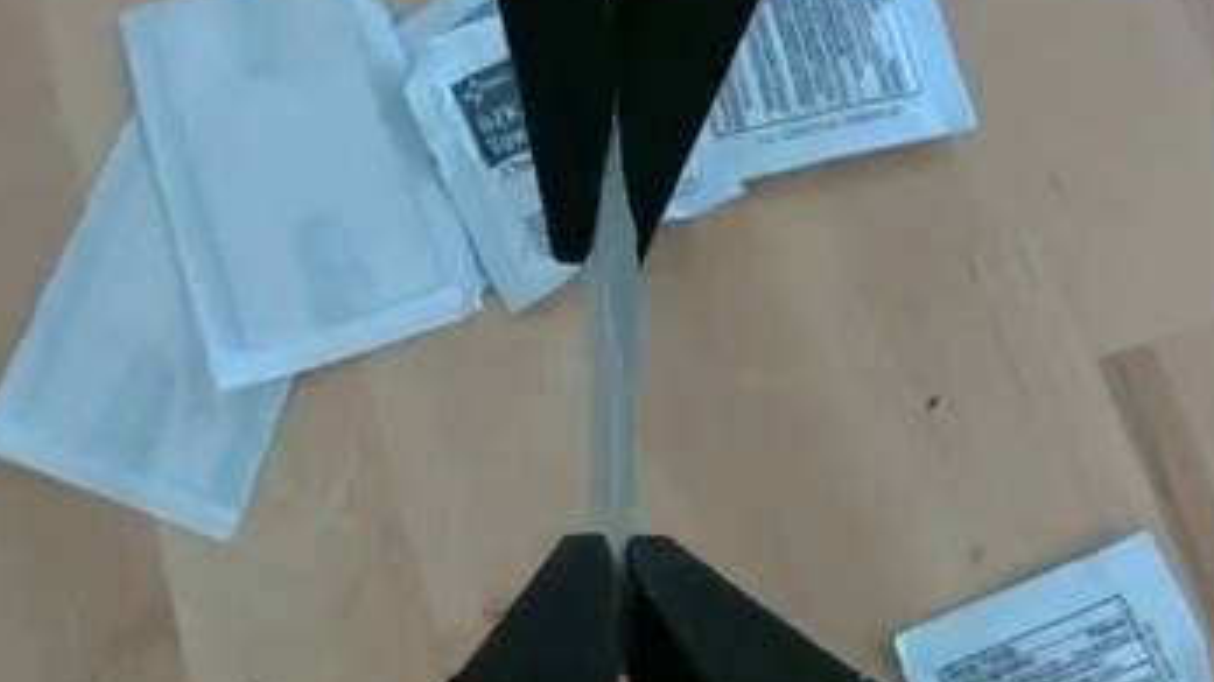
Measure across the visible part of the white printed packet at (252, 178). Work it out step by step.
Real span ≈ 5.1 cm
Endpoints: (167, 207), (409, 126)
Span in pixels = √((409 − 167)² + (207 − 126)²) = 255 px
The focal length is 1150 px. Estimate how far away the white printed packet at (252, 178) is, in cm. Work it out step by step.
Depth = focal length × real span / span in pixels = 1150 × 5.1 / 255 = 23.0 cm
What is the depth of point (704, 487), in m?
0.208
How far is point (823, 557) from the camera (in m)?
0.204
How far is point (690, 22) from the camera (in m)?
0.109
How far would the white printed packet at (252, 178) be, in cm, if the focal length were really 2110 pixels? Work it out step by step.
Depth = focal length × real span / span in pixels = 2110 × 5.1 / 255 = 42.2 cm
